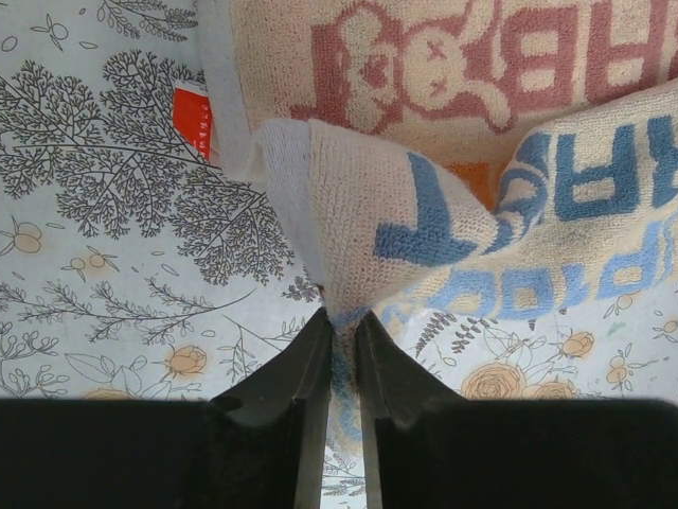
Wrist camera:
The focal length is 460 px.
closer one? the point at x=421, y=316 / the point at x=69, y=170 The point at x=69, y=170
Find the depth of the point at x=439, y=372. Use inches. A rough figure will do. 10 in
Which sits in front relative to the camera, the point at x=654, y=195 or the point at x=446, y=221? The point at x=446, y=221
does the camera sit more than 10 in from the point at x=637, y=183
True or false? False
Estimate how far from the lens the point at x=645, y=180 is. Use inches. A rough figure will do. 8 in
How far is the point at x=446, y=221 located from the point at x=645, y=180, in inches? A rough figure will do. 5 in
